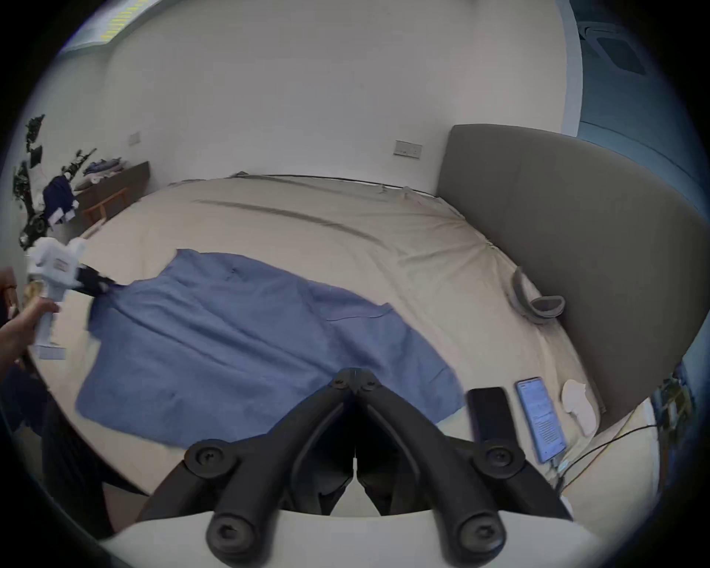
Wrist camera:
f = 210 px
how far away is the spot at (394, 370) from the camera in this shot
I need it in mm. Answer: Around 271 millimetres
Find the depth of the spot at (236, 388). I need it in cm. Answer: Around 22 centimetres
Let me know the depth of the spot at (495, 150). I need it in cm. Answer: Around 63 centimetres
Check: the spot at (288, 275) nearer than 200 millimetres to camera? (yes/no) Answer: No
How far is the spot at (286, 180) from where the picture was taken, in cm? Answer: Around 102 centimetres
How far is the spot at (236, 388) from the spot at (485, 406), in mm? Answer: Around 347 millimetres
